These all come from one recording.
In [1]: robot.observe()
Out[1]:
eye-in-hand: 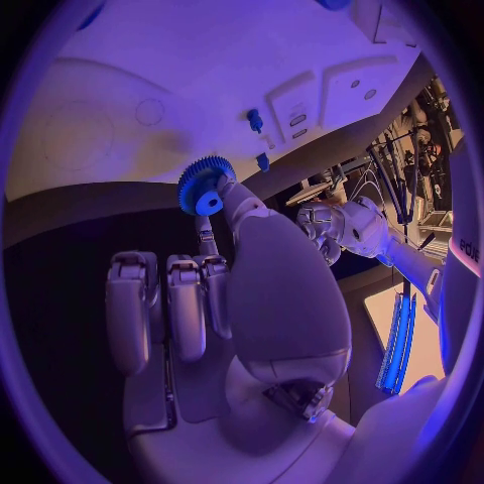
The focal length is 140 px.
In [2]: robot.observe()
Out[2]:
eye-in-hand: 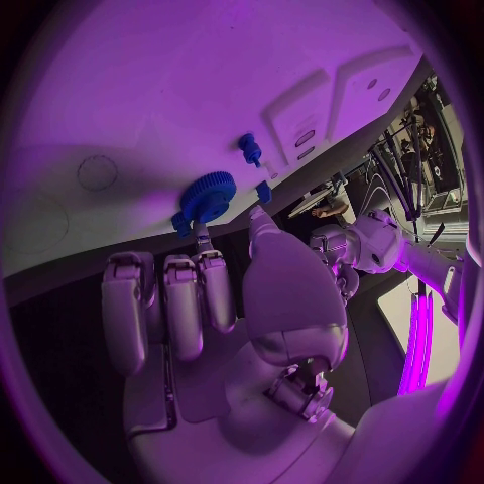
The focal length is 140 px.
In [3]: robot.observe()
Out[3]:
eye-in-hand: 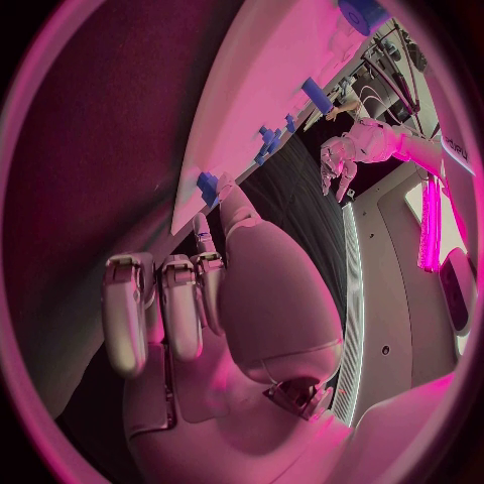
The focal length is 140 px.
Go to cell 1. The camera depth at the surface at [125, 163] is 10.2 centimetres.
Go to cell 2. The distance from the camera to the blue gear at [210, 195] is 12.2 centimetres.
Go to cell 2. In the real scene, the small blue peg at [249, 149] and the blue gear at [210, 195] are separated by 5.0 centimetres, point to point.
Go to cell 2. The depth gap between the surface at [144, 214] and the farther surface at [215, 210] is 3.2 centimetres.
